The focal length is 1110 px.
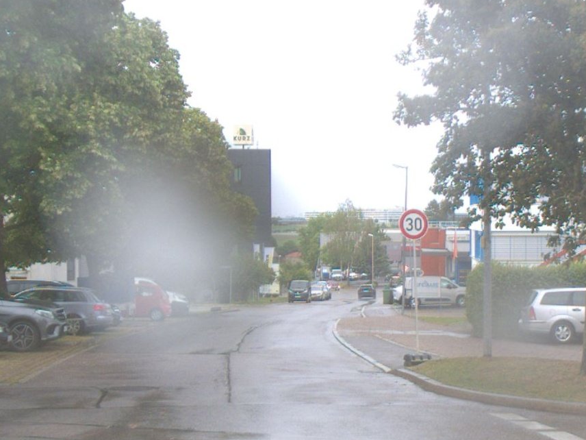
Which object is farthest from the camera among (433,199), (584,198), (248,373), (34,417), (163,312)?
(163,312)

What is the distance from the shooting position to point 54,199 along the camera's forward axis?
86.3 ft

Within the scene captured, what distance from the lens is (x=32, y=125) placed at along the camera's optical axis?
27.0m

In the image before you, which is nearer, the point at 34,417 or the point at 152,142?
the point at 34,417

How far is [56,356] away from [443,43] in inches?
516

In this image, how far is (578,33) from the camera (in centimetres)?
1377

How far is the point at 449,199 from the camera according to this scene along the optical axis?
17.9 metres

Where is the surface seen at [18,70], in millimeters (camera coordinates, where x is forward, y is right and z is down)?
(13509, -3306, -1718)

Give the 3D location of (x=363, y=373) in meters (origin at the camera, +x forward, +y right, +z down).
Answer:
(20.14, 1.30, 2.67)

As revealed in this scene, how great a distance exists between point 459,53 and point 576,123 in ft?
6.14

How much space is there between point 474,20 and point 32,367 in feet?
37.7

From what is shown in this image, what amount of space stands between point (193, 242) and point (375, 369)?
31120 millimetres

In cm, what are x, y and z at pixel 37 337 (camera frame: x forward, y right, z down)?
(2617, -604, 266)

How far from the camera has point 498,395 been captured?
1482 cm

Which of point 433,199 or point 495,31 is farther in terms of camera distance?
point 433,199

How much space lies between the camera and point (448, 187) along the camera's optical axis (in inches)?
715

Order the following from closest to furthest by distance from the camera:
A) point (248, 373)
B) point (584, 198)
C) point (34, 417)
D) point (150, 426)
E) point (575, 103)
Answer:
point (150, 426)
point (34, 417)
point (584, 198)
point (575, 103)
point (248, 373)

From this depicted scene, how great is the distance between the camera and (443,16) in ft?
49.8

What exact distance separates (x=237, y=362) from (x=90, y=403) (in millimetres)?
8026

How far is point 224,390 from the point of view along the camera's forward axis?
16.3m

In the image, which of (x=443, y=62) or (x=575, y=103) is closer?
(x=443, y=62)

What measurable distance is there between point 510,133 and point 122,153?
41.9 ft

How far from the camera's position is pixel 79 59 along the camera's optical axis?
1546cm
